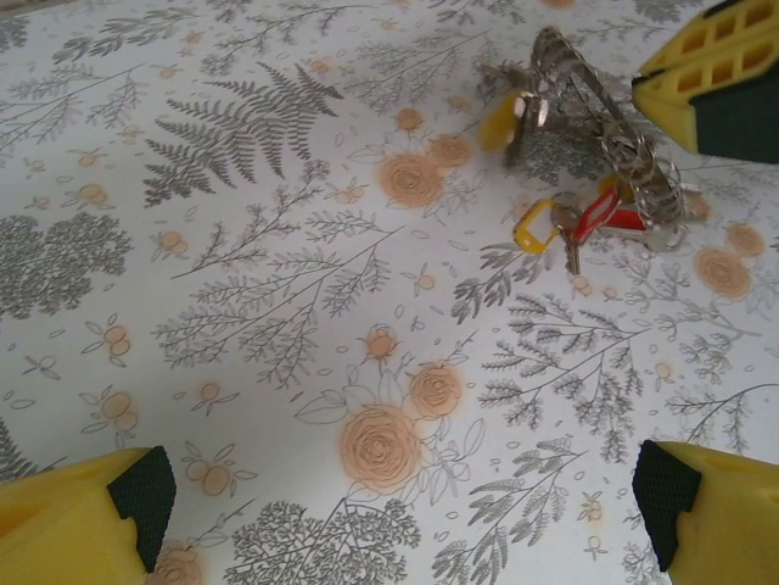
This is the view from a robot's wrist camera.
To be horizontally centred in the photo, the small key @ (566, 216) would need to move left.
Relative to the yellow tag @ (533, 234), the small key @ (566, 216) is, in the camera's directions, 2.5 cm to the right, 1.3 cm up and 0.9 cm forward.
